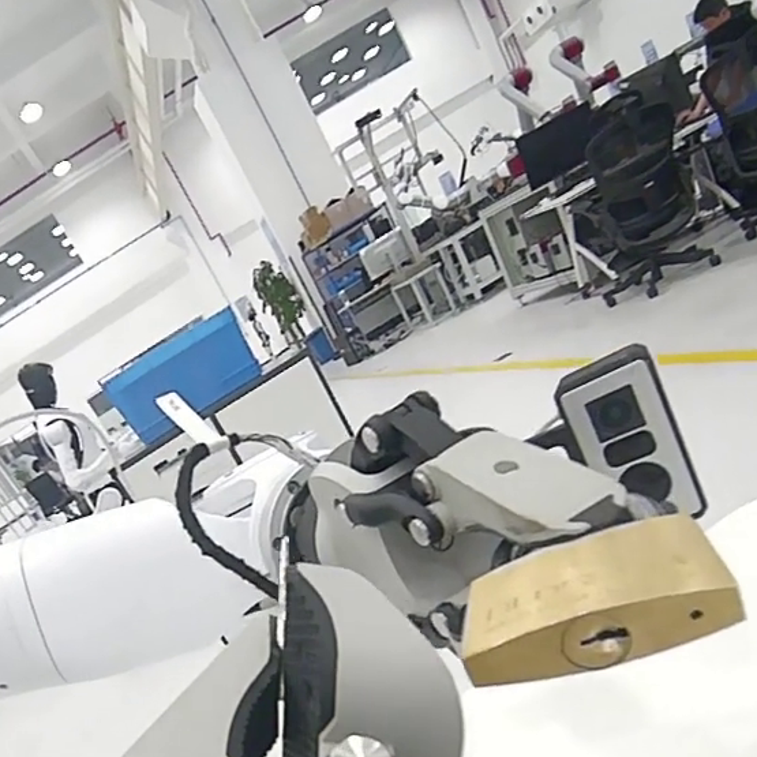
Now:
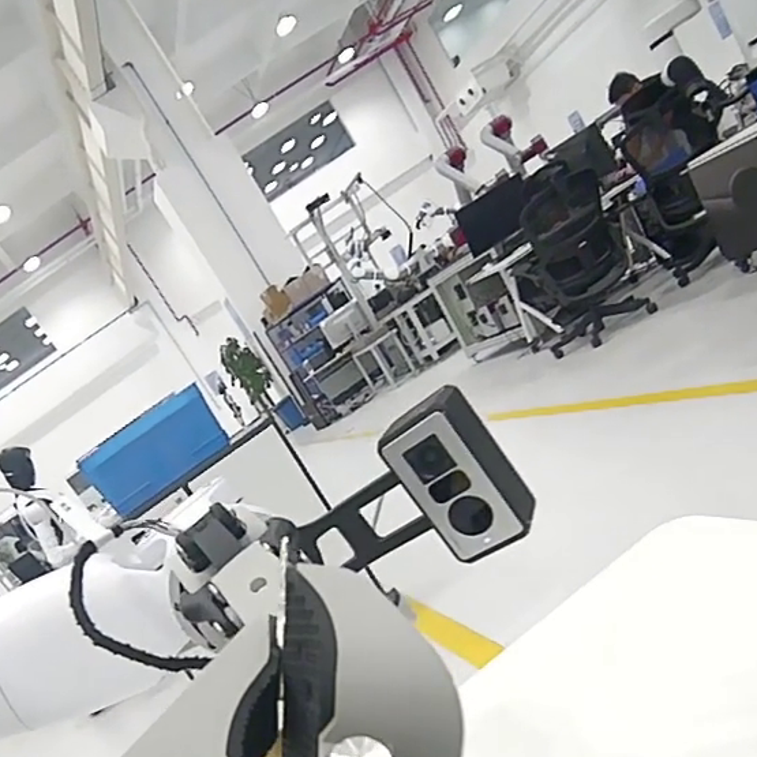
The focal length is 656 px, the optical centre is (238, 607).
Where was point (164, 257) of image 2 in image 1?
[200, 168]
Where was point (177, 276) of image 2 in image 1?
[213, 190]
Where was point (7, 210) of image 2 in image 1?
[39, 109]
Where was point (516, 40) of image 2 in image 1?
out of view
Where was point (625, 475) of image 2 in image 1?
hidden
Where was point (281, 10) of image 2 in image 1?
out of view
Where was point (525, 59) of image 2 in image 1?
out of view
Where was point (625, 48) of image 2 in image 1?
out of view
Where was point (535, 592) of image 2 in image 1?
hidden
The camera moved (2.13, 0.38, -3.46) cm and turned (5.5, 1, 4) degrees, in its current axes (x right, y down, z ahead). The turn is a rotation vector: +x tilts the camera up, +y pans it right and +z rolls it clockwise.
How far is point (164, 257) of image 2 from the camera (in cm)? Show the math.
Match in image 1: (200, 168)
Lens distortion: too large to triangulate
Estimated depth ≈ 621.9 cm
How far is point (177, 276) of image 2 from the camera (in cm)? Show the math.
Match in image 1: (213, 190)
Lens distortion: small
Without the rotation = (213, 190) rotated by (-5.5, -1, -4) degrees = (178, 276)
Disparity in x = 178 − 177 = 1 px, too small to triangulate
Estimated depth ≈ 624.5 cm
